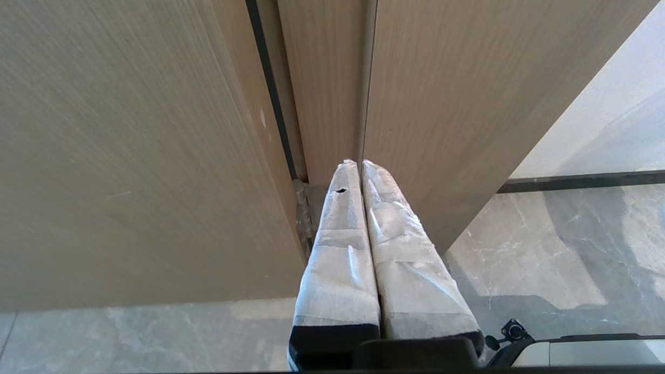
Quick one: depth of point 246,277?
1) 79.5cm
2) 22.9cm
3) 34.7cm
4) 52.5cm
4
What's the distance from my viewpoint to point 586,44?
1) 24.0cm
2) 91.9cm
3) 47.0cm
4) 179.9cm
1
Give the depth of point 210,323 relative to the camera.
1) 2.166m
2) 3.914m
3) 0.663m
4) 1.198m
3
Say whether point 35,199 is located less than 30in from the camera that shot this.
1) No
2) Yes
2
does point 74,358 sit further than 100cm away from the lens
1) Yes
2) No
2
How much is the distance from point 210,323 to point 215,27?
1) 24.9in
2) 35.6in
1
